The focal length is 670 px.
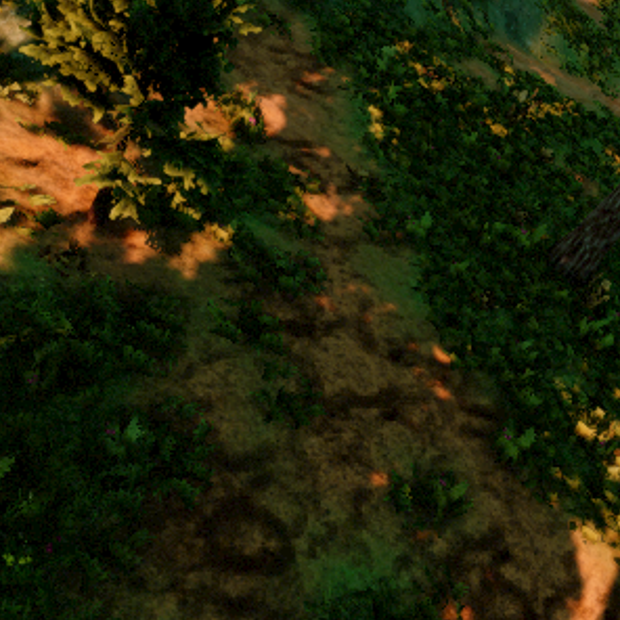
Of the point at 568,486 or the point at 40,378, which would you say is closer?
the point at 40,378

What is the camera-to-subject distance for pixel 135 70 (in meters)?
6.50

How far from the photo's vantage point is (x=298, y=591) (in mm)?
5805

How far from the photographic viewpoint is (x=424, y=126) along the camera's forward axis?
12.9 m

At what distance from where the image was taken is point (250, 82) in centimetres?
1166

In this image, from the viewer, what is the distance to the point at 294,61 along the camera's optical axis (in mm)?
12873

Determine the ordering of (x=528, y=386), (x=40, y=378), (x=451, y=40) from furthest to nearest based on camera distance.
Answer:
(x=451, y=40) → (x=528, y=386) → (x=40, y=378)

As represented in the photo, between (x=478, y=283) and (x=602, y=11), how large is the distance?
18860 millimetres

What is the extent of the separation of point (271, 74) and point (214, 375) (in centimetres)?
690

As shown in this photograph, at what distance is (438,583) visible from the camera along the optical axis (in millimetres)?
6527

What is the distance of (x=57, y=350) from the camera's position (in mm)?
6309

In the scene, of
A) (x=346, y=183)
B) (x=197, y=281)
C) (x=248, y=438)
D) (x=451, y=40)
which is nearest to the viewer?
(x=248, y=438)

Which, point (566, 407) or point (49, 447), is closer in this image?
point (49, 447)

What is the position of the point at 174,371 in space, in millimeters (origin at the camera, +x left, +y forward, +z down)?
(1262, 6811, 646)

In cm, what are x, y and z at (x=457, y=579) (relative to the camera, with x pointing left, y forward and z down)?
(-157, 667, 288)

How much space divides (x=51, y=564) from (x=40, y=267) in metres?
3.08

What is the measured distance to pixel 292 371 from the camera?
7516mm

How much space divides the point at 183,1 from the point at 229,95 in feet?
15.2

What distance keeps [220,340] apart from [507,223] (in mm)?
6674

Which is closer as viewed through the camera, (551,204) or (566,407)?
(566,407)

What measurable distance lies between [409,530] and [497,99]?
1100cm

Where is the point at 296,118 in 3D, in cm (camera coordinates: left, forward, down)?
(11, 1156, -298)

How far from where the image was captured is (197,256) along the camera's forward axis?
8149 mm
